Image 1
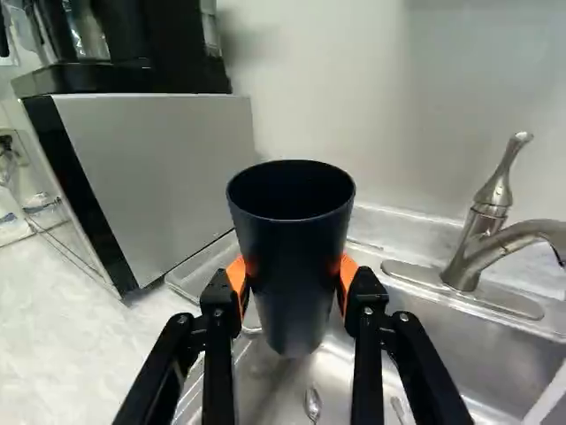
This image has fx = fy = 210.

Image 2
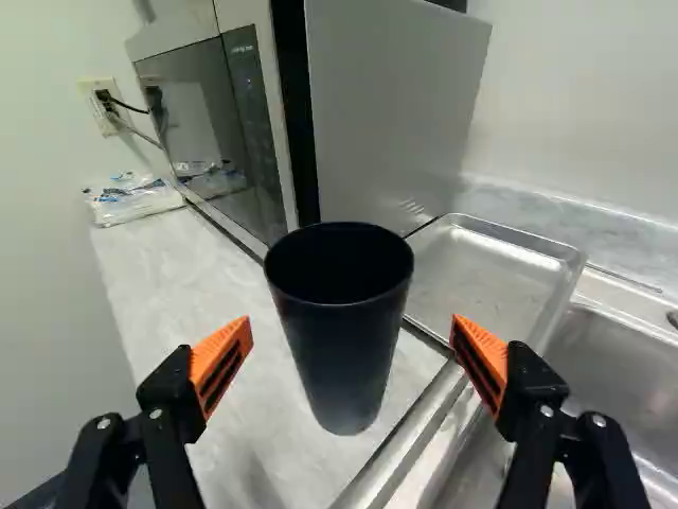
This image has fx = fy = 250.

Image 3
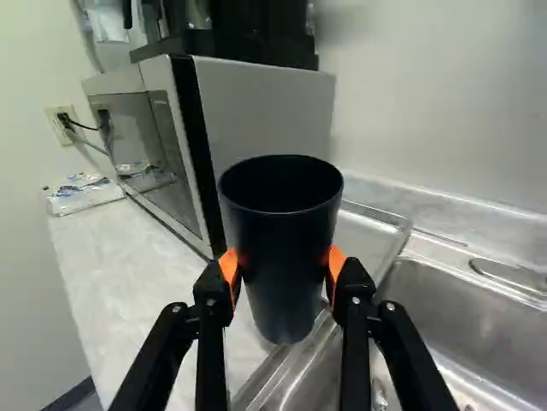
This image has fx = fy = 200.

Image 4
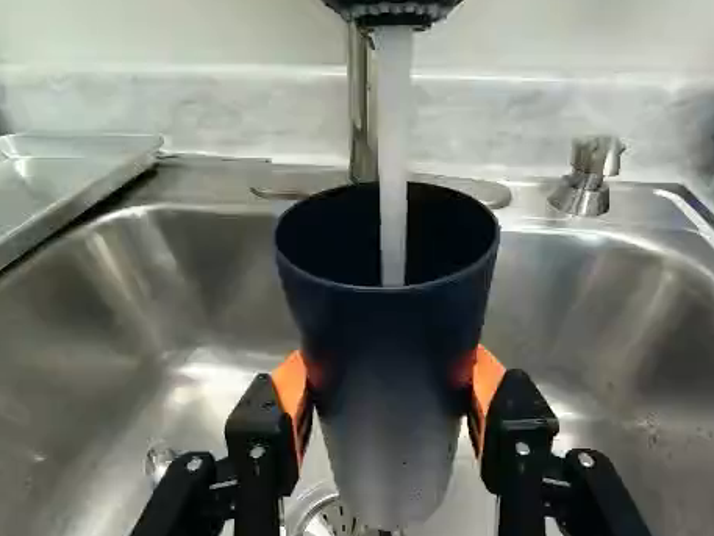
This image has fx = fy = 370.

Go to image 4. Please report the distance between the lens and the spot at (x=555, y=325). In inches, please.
About 13.8 inches
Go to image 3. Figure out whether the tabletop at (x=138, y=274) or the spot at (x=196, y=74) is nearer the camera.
The spot at (x=196, y=74)
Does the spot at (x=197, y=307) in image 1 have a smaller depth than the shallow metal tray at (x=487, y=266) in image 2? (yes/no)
Yes
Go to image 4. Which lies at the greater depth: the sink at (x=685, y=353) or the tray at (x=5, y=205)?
The tray
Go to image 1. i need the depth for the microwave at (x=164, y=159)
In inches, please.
About 13.2 inches
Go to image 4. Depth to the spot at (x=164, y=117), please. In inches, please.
About 18.4 inches
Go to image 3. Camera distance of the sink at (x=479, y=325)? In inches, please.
About 13.9 inches
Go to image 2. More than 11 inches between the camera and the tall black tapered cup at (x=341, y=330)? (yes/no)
No
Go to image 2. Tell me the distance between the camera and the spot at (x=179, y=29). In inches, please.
About 10.3 inches
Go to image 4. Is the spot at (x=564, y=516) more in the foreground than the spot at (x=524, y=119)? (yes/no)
Yes
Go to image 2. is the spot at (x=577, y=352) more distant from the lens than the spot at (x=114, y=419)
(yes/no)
Yes
